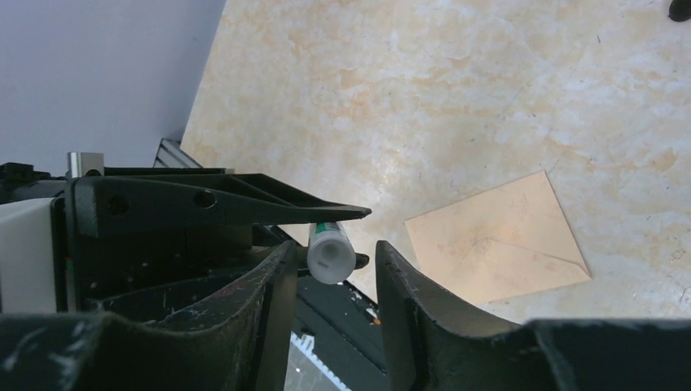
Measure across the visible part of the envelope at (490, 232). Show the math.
Actual span ≈ 11.0 cm
Edge pixels: (477, 195), (513, 295)
Apparent span = sqrt((513 - 477)^2 + (295 - 195)^2) = 106 px
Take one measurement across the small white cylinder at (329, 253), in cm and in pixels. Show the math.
Actual span ≈ 1.9 cm
Edge pixels: (307, 253), (354, 253)
Apparent span = 354 - 307 = 47 px
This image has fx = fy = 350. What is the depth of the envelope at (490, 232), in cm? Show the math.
Distance = focal length * actual span / apparent span = 350 * 11.0 / 106 = 36.3 cm
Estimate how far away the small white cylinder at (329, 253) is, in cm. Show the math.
Distance = focal length * actual span / apparent span = 350 * 1.9 / 47 = 14.1 cm
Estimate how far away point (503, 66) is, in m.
0.374
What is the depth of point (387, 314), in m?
0.107
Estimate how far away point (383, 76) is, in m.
0.452
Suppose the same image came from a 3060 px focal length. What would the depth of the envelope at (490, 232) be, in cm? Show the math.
Distance = focal length * actual span / apparent span = 3060 * 11.0 / 106 = 317.5 cm
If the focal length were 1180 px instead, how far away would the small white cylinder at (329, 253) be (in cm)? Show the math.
Distance = focal length * actual span / apparent span = 1180 * 1.9 / 47 = 47.7 cm
